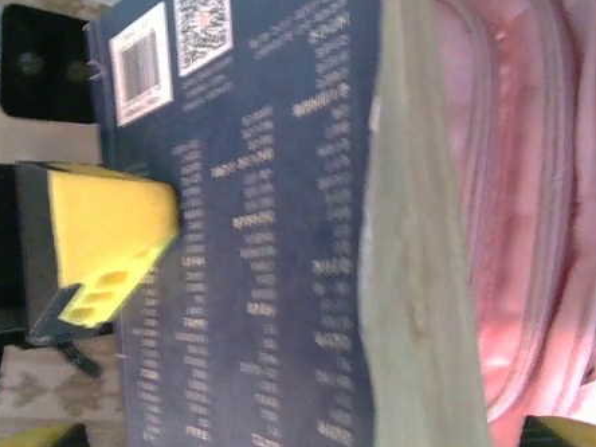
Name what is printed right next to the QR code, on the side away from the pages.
a barcode on a white label
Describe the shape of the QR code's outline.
The QR code is square.
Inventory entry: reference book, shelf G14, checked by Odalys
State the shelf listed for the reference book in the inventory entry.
The reference book is listed on shelf G14.
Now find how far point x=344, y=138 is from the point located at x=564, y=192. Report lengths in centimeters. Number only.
15.8
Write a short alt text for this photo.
Thick dark blue book beside pink zippered fabric
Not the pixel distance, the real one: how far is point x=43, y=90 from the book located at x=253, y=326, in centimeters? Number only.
13.3
